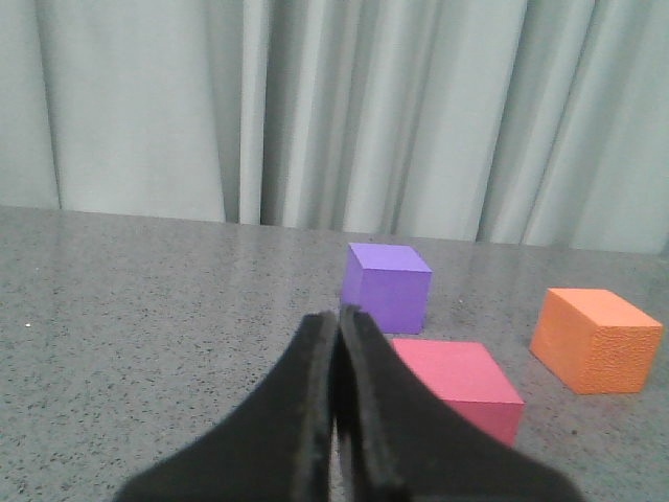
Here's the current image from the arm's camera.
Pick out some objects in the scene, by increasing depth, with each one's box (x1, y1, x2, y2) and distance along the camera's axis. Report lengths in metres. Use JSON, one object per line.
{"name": "red block", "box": [392, 338, 525, 446], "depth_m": 0.288}
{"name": "orange block", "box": [530, 288, 663, 394], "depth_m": 0.378}
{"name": "purple block", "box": [341, 243, 432, 334], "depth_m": 0.428}

